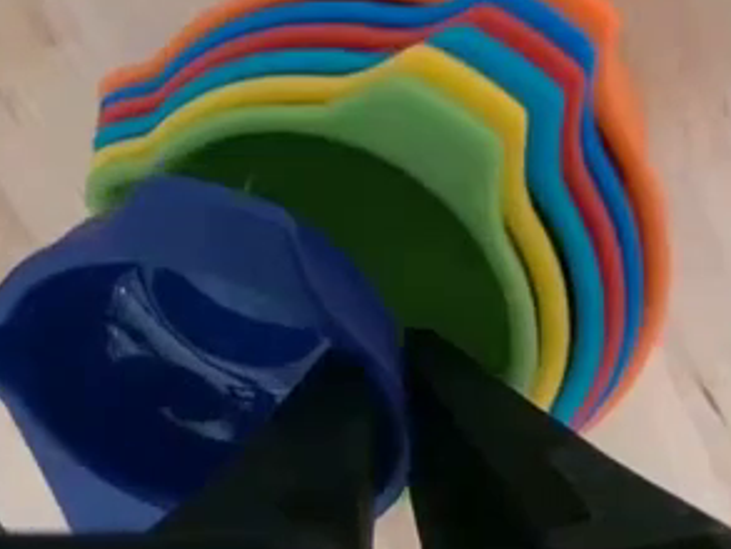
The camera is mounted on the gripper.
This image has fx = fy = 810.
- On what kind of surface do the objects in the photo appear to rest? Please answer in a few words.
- A light wooden surface
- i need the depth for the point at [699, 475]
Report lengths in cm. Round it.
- 19cm
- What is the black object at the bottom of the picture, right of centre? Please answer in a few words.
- Gripper fingers
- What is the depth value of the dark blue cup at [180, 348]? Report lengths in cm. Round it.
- 11cm
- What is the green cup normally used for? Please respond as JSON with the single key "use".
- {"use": "holding contents such as drinks, or stacking with other cups"}
